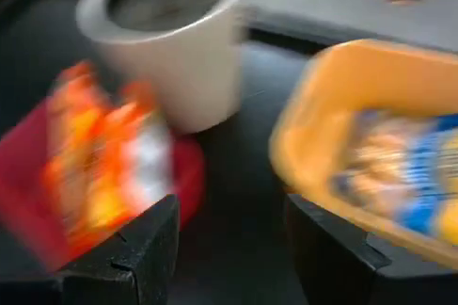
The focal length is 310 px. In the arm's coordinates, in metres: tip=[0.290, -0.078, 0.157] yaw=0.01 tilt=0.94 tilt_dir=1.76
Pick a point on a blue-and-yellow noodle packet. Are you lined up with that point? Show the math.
Blue-and-yellow noodle packet: at (425, 174)
Where the gripper would land if lowered straight down: (270, 287)
Gap right in the picture ≈ 0.123 m
Gap up in the picture ≈ 0.066 m
Picture right, in the arm's axes = (cos(yaw), sin(yaw)) = (cos(0.01), sin(0.01)) = (1.000, 0.010)
Picture up, in the arm's axes = (-sin(yaw), cos(yaw)) = (-0.010, 1.000)
Move = gap right × picture right + gap up × picture up = 0.123 × (1.000, 0.010) + 0.066 × (-0.010, 1.000) = (0.122, 0.067) m
Goal = tip + move = (0.290, -0.078) + (0.122, 0.067) = (0.412, -0.011) m
Distance to move = √(0.122² + 0.067²) = 0.139 m
Lined up (within 0.02 m)? 0.139 ≥ 0.02, so no
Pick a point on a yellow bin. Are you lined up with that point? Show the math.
Yellow bin: at (367, 74)
Where the gripper would land if lowered straight down: (270, 287)
Gap right in the picture ≈ 0.104 m
Gap up in the picture ≈ 0.162 m
Picture right, in the arm's axes = (cos(yaw), sin(yaw)) = (cos(0.01), sin(0.01)) = (1.000, 0.010)
Picture up, in the arm's axes = (-sin(yaw), cos(yaw)) = (-0.010, 1.000)
Move = gap right × picture right + gap up × picture up = 0.104 × (1.000, 0.010) + 0.162 × (-0.010, 1.000) = (0.102, 0.163) m
Goal = tip + move = (0.290, -0.078) + (0.102, 0.163) = (0.392, 0.085) m
Distance to move = √(0.102² + 0.163²) = 0.192 m
Lined up (within 0.02 m)? 0.192 ≥ 0.02, so no
